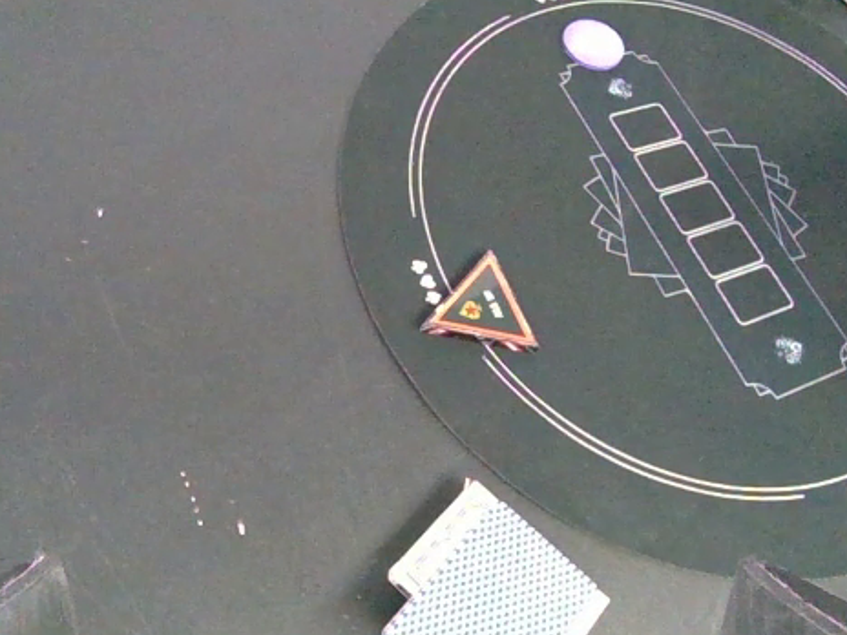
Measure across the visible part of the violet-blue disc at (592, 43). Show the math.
Physical size ≈ 4.7 cm
Edges: (564, 30), (622, 58)
Size in the image = √((622 - 564)² + (58 - 30)²) = 64 px
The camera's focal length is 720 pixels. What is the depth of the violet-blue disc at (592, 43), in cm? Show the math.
Depth = focal length × physical size / size in the image = 720 × 4.7 / 64 = 52.9 cm
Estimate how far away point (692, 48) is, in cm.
54.7
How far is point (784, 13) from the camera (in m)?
0.581
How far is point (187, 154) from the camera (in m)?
0.443
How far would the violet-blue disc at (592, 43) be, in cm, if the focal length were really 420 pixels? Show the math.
Depth = focal length × physical size / size in the image = 420 × 4.7 / 64 = 30.8 cm
